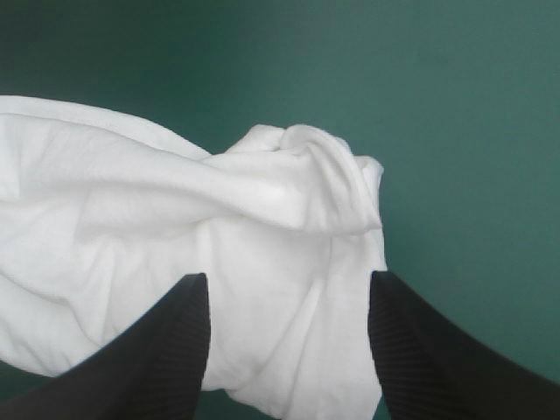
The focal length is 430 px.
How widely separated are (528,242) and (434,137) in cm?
7.2

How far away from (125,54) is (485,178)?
0.688ft

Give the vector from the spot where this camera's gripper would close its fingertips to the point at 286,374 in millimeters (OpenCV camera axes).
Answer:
(2, 57, 88)

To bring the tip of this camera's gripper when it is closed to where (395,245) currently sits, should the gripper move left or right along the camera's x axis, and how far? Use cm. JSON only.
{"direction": "right", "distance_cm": 6.1}

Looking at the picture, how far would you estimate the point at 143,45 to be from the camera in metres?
0.249

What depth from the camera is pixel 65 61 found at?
25.5 centimetres

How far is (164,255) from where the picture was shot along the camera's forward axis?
22.6cm

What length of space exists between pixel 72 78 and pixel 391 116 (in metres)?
0.184

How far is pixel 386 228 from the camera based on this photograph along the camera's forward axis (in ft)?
0.768

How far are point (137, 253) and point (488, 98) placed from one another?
7.89 inches

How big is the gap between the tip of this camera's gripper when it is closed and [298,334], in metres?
0.098

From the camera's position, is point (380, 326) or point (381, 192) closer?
point (380, 326)

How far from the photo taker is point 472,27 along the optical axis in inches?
8.90

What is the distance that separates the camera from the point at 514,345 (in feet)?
0.744

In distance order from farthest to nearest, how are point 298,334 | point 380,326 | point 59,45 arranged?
point 59,45 → point 298,334 → point 380,326

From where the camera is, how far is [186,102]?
24.7 centimetres

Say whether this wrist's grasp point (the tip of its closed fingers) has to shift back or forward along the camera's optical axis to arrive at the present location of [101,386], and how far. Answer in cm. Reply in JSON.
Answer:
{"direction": "back", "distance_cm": 5.3}

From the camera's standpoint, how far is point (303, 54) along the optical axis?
0.238 metres

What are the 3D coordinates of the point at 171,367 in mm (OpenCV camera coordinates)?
(-22, 36, 89)

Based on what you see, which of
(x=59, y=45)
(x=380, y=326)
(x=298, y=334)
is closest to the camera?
(x=380, y=326)

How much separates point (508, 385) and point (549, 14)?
0.721ft

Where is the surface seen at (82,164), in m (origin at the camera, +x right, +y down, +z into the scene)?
(-0.101, -0.013, 0.224)

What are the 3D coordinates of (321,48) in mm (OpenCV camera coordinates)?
(23, -77, 236)

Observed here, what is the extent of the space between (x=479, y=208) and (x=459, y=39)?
0.291 feet

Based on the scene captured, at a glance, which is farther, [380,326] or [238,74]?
[238,74]

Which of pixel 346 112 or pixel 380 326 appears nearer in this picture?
pixel 380 326

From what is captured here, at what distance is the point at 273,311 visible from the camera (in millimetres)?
215
